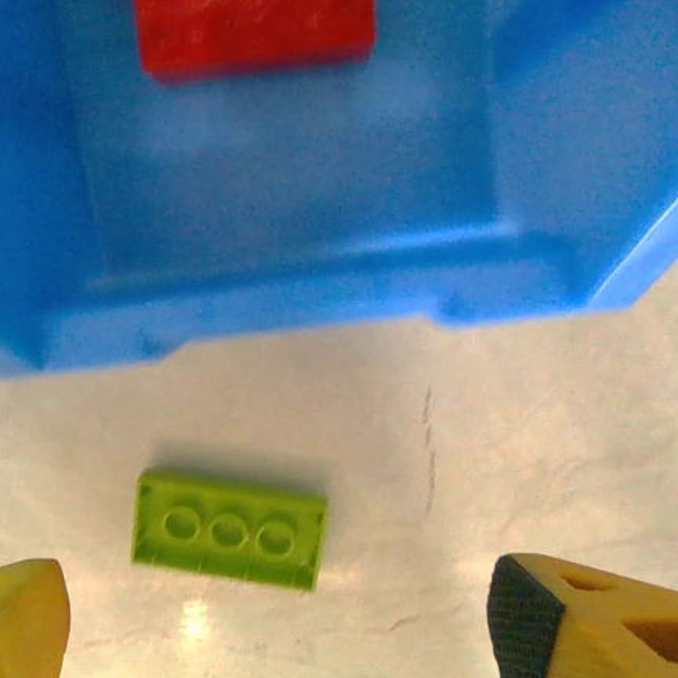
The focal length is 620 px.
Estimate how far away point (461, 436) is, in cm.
20.5
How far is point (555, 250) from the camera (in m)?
0.14
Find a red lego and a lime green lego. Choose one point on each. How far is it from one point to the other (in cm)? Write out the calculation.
Red lego: pixel (202, 30), depth: about 16.7 cm
Lime green lego: pixel (202, 525), depth: about 20.9 cm
Difference across the image: about 14.7 cm
Depth difference = 20.9 - 16.7 = 4.2 cm
Total distance = sqrt(difference across the image^2 + depth difference^2) = sqrt(14.7^2 + 4.2^2) = 15.3 cm
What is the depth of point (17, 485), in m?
0.22
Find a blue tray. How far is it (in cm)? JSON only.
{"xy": [3, 205], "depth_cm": 14.3}
